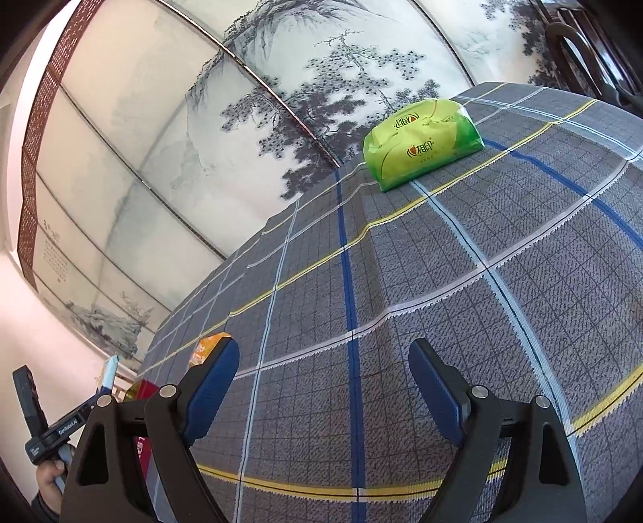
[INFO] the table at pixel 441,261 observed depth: 16 cm
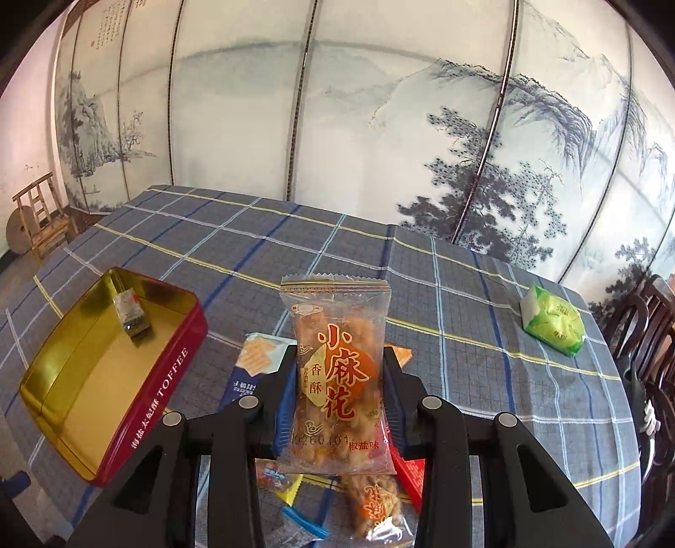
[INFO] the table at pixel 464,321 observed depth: 36 cm
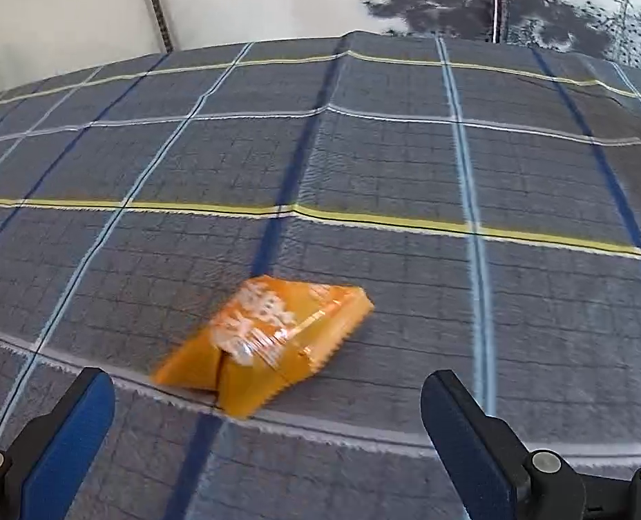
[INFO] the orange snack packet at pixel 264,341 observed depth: 14 cm
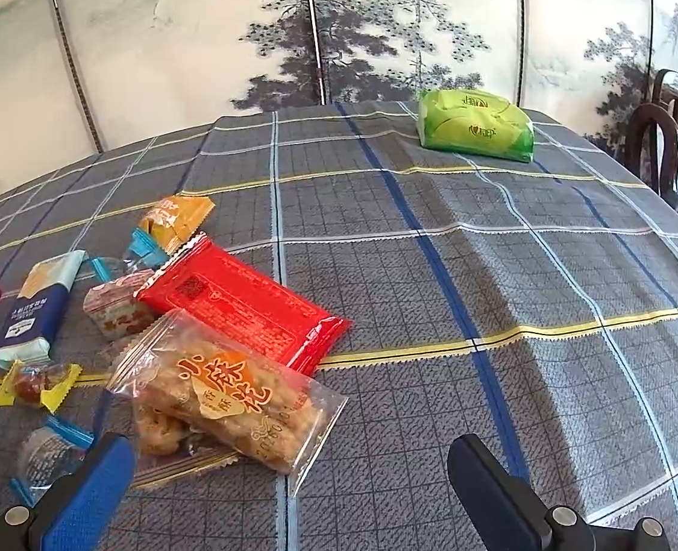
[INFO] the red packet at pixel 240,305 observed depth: 19 cm
